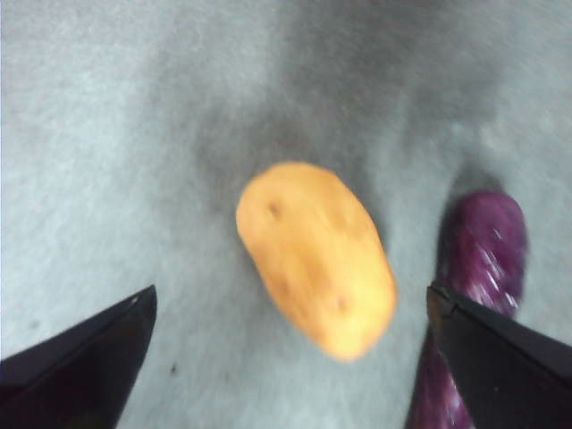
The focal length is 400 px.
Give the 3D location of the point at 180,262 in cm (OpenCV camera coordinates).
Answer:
(-6.1, 2.6, 22.0)

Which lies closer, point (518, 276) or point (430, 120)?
point (518, 276)

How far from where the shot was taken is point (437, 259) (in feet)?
0.80

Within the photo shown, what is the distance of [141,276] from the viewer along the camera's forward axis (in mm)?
217

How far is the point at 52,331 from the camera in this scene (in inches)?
8.36

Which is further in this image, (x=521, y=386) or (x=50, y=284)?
(x=50, y=284)

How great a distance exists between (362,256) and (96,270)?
138mm

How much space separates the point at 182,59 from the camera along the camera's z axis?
0.21 metres

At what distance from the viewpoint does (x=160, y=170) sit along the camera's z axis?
0.22 meters

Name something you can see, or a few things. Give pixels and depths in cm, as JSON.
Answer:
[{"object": "potato", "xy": [315, 256], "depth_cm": 17.3}, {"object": "eggplant", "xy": [478, 264], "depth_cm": 20.8}]

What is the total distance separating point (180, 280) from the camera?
0.22 meters

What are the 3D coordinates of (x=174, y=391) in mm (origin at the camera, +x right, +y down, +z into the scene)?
(-65, 97, 223)

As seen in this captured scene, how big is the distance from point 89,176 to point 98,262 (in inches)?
1.77

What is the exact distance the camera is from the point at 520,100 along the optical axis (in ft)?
0.80

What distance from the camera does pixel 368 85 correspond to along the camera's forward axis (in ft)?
0.76

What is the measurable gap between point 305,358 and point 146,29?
19.9 cm

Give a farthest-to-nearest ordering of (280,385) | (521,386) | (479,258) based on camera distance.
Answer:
(280,385)
(479,258)
(521,386)

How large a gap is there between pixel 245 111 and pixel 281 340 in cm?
13.0
